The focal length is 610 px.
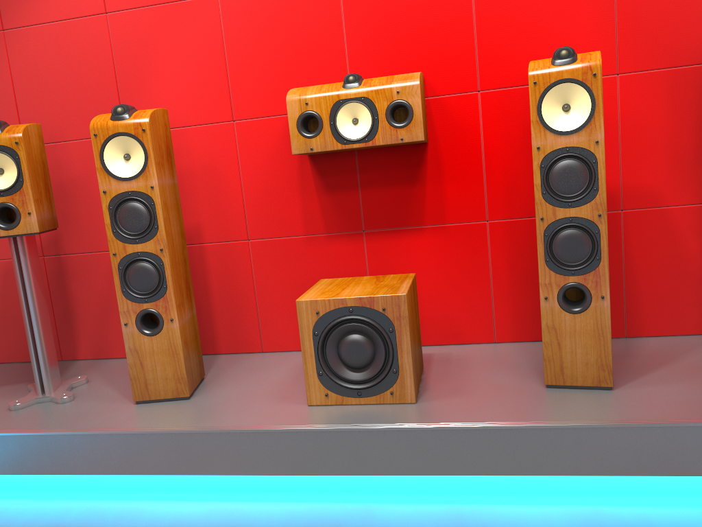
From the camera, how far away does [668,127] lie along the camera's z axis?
2.23m

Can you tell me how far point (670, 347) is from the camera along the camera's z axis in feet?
7.29

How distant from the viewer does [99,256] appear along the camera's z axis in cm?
275

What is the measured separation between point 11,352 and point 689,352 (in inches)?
115

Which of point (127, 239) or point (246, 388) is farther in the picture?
point (246, 388)

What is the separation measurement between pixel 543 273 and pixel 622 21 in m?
1.03

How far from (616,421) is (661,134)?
114 cm

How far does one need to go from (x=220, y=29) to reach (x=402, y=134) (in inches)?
36.0

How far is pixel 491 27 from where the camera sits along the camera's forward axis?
2281 millimetres

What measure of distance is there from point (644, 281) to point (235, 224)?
5.44ft

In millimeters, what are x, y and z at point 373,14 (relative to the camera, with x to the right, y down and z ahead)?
(89, -961, 2351)

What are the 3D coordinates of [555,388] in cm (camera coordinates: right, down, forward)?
(66, 40, 195)

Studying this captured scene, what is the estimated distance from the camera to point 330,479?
202cm

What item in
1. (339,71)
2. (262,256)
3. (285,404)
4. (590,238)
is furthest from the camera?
(262,256)

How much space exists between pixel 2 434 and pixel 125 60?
1540mm

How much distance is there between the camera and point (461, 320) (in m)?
2.49

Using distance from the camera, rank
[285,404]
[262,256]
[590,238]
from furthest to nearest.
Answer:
[262,256], [285,404], [590,238]

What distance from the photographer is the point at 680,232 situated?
7.48 feet

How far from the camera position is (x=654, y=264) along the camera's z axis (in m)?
2.32

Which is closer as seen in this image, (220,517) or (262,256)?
(220,517)

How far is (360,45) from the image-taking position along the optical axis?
238cm

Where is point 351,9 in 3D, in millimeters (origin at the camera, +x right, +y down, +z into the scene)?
(1, -985, 2364)

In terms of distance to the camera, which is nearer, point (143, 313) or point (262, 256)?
point (143, 313)
